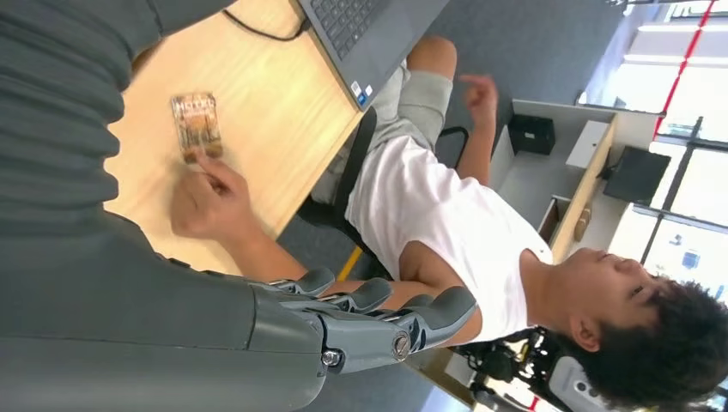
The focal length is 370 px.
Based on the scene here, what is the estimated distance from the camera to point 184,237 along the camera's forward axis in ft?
1.65

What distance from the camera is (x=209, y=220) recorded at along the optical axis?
457 millimetres

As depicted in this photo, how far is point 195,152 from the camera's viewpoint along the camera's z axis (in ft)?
1.57

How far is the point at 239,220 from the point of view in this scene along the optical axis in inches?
18.92
